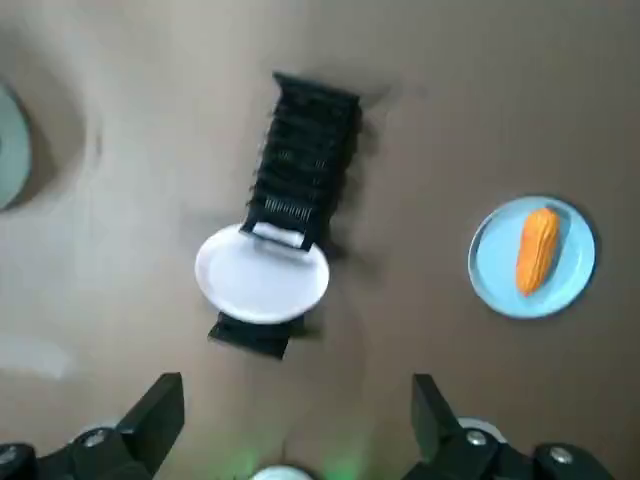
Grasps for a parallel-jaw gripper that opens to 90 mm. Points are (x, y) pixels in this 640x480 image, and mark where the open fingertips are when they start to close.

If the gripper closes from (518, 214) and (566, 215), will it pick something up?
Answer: No

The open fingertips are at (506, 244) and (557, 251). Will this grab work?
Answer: Yes

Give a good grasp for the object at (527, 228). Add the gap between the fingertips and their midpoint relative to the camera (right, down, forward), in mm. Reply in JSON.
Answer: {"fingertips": [[507, 240], [555, 256]], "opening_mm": 77, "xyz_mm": [318, 11, 584]}

